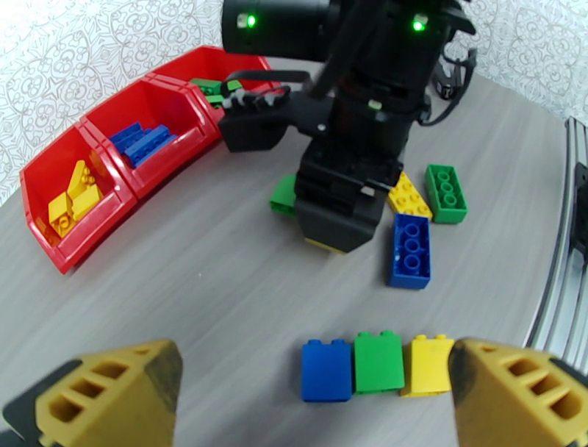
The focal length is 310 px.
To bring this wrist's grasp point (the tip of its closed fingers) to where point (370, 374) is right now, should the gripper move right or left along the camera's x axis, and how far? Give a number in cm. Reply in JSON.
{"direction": "right", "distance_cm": 3.8}

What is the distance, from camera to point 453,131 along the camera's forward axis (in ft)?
1.26

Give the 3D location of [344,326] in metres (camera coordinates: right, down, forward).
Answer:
(0.029, 0.087, 0.229)

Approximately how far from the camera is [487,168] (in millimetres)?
337

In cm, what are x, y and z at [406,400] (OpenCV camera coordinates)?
(7.3, 13.7, 18.6)

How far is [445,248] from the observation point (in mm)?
269

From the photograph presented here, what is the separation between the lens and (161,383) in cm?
7.6

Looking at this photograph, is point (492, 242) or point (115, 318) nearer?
point (115, 318)

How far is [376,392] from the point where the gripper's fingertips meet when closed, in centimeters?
13.8

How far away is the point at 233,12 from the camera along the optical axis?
0.407ft

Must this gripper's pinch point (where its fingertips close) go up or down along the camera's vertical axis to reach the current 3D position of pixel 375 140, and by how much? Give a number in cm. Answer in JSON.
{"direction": "up", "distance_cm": 9.5}

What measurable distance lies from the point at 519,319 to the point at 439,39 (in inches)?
9.49

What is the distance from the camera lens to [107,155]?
26.3 cm

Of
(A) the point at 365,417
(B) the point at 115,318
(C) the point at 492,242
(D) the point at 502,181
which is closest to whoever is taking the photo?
(A) the point at 365,417

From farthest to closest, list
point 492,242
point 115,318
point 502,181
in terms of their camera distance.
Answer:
1. point 502,181
2. point 492,242
3. point 115,318

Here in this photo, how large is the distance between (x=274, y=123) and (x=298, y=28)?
92 mm

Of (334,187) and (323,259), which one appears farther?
(323,259)

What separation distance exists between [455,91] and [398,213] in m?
0.29

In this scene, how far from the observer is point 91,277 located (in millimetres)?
256

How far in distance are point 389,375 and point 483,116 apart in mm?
425

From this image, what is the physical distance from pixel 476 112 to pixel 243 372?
47.9cm

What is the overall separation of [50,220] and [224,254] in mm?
233

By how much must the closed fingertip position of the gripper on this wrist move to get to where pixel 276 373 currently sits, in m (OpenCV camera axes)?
(-0.026, 0.070, 0.116)

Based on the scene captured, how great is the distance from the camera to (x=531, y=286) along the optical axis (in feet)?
0.77

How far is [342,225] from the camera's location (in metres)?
0.21

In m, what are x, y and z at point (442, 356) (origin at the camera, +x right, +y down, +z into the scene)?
(0.093, 0.096, 0.178)
